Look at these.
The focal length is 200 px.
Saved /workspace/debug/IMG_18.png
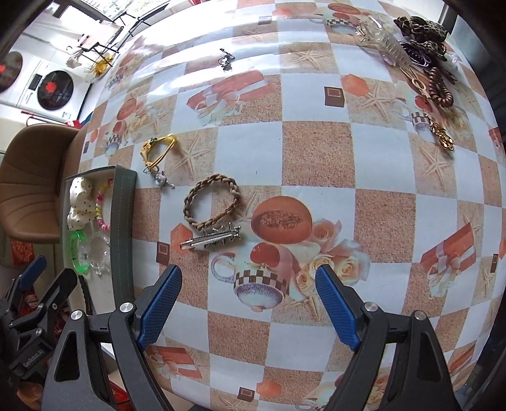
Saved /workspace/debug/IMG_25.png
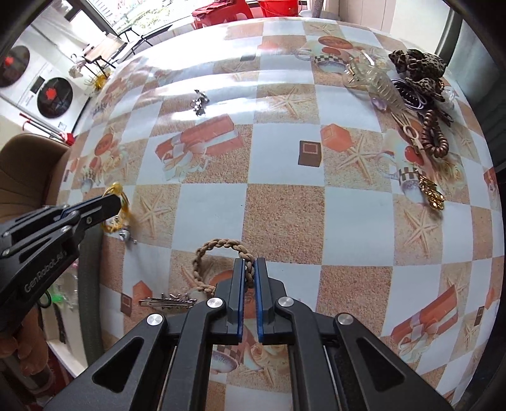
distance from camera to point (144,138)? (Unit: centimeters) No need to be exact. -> 21 cm
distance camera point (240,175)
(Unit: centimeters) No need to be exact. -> 17 cm
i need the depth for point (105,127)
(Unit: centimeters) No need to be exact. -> 25 cm
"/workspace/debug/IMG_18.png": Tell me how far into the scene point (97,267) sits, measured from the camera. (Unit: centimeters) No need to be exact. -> 24 cm
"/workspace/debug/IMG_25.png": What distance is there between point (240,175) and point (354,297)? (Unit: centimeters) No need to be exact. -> 14 cm
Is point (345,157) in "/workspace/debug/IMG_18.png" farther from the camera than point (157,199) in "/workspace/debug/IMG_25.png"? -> no
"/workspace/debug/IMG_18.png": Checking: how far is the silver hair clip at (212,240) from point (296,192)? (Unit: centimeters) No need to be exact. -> 9 cm
